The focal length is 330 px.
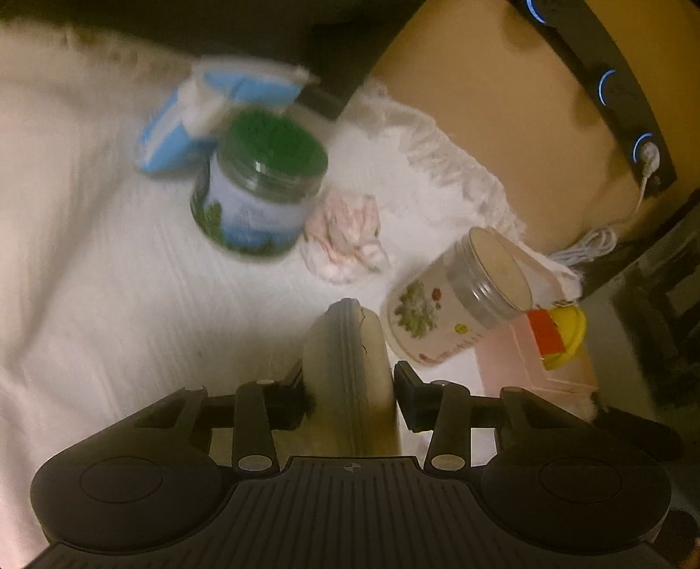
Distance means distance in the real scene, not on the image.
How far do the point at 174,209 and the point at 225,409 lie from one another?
0.170 meters

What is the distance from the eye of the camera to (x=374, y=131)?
30.6cm

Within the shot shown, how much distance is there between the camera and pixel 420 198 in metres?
0.364

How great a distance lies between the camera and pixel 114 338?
5.40 inches

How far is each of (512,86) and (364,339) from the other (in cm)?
38.2

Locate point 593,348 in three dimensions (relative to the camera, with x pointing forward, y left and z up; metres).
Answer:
(0.437, -0.404, -0.099)

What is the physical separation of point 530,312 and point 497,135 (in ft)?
0.758

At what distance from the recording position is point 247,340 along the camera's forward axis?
0.614 feet

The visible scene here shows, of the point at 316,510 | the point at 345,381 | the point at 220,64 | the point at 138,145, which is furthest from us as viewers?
the point at 138,145

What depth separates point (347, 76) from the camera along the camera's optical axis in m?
0.203

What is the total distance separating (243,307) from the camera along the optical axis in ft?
0.647

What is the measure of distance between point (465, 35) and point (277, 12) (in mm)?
231

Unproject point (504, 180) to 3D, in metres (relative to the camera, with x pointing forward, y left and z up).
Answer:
(0.420, -0.218, 0.156)

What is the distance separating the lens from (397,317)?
24.7 cm

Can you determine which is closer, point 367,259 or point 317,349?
point 317,349

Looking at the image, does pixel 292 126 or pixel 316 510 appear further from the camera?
pixel 292 126

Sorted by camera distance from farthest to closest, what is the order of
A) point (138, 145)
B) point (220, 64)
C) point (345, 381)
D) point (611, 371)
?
point (611, 371) → point (138, 145) → point (220, 64) → point (345, 381)

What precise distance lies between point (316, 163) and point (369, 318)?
0.349 ft

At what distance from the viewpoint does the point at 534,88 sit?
311 millimetres

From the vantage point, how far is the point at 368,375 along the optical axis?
11.1 centimetres

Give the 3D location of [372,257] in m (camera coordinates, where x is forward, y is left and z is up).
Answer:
(0.258, -0.015, 0.025)

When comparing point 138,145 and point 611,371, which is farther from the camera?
point 611,371

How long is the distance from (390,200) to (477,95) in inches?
7.11
